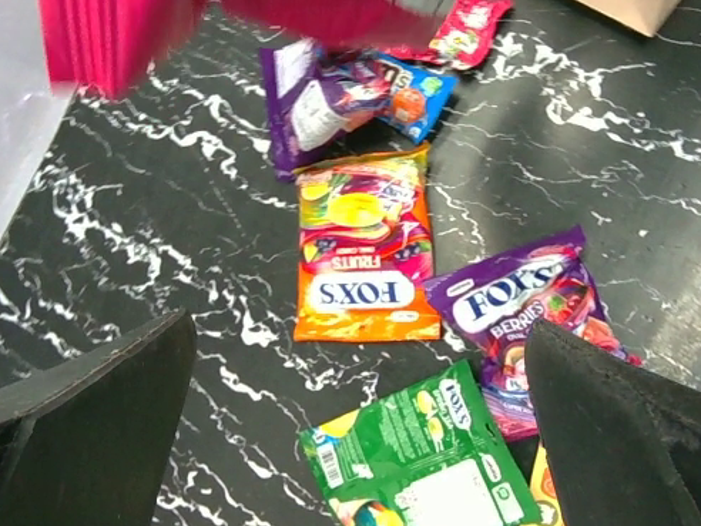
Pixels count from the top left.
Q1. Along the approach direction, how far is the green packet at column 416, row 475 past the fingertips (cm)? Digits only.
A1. 7.9

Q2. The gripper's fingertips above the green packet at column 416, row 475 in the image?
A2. yes

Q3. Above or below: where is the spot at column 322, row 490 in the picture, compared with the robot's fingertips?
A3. below

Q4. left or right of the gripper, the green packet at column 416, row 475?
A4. right

